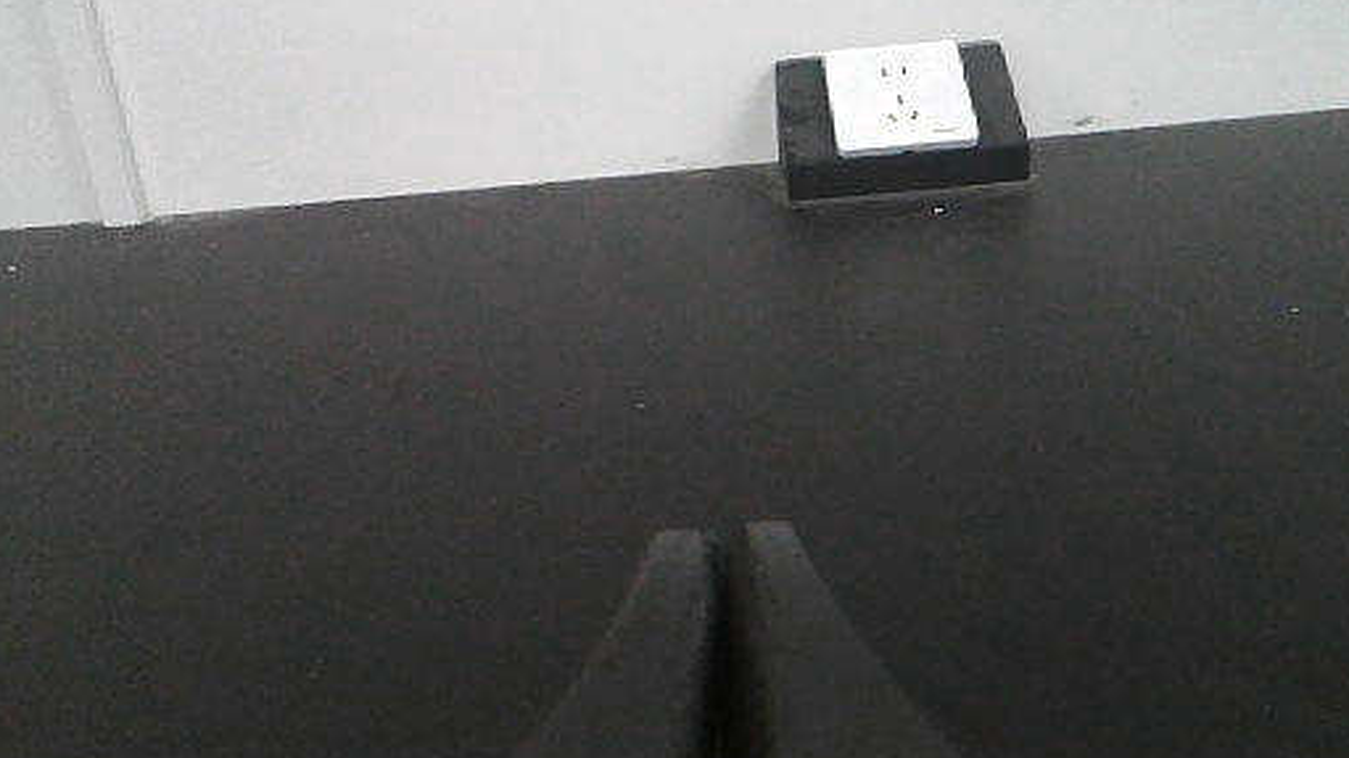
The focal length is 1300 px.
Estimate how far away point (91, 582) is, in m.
0.448
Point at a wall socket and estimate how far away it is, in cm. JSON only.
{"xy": [898, 96], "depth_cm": 80.2}
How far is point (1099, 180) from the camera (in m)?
0.764
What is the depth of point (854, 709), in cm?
8.5
